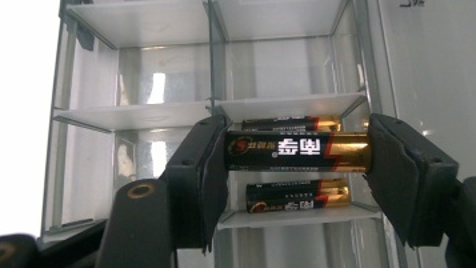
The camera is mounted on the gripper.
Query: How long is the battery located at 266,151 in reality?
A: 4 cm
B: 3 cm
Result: A
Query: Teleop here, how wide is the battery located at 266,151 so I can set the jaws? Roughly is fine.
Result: 1 cm
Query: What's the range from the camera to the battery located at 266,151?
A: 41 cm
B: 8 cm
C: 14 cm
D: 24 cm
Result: B
